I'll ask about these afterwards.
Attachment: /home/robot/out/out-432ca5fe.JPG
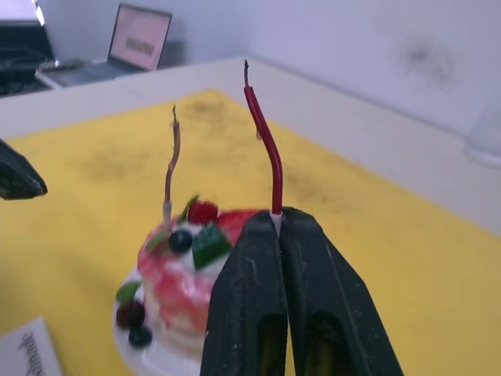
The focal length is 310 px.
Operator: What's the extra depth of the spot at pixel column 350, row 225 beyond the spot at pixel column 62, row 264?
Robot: 2.6 in.
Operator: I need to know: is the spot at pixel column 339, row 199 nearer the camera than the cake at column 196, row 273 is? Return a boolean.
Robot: False
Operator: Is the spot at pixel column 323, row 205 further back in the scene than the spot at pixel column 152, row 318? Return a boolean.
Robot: True
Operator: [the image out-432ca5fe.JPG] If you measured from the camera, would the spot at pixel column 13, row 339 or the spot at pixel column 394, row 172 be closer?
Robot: The spot at pixel column 13, row 339.
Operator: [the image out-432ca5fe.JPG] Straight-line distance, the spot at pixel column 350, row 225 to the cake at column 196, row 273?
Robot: 8.3 in.
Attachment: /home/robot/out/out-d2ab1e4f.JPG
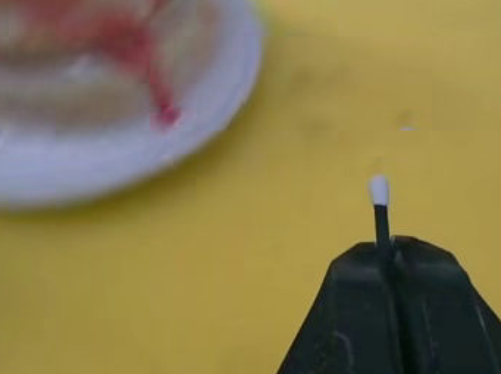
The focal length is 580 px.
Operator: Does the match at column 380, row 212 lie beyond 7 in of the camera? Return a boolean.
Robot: False
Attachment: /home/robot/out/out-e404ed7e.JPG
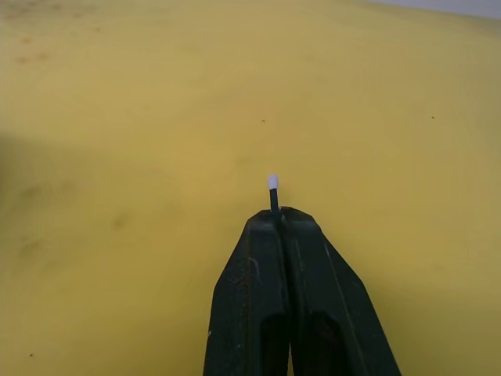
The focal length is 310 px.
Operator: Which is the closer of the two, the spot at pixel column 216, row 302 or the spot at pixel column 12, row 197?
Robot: The spot at pixel column 216, row 302.
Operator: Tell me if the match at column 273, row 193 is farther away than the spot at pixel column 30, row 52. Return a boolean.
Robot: False
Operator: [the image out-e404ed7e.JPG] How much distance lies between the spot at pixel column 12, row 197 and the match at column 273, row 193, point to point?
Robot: 4.1 in.
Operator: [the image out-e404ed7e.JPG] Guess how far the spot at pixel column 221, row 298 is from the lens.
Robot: 2.5 in.
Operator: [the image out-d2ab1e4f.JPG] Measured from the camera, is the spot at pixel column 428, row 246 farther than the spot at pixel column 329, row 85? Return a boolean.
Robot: False
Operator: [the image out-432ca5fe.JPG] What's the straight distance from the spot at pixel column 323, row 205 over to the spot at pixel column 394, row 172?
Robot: 6.1 in.
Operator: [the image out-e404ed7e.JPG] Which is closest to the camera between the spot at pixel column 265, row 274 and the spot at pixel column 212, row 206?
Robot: The spot at pixel column 265, row 274.
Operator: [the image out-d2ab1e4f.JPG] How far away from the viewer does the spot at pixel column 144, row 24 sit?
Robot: 6.0 in.
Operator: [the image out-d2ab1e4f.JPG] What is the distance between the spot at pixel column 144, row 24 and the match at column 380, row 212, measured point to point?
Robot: 3.2 in.
